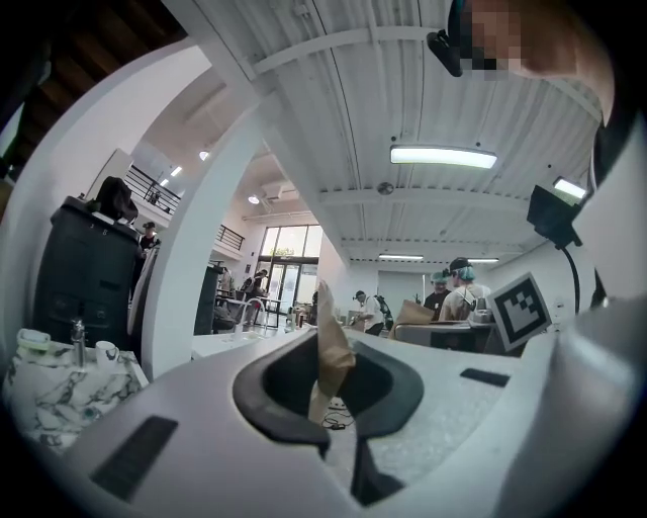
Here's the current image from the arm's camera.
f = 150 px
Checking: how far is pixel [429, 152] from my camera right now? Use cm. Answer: 112.6 cm
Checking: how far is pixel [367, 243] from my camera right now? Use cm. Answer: 391.4 cm
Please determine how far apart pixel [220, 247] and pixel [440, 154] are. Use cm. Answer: 741.5 cm
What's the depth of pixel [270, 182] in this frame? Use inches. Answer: 216.3 in
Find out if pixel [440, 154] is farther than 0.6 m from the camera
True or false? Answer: True
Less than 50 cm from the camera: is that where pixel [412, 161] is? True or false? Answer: False
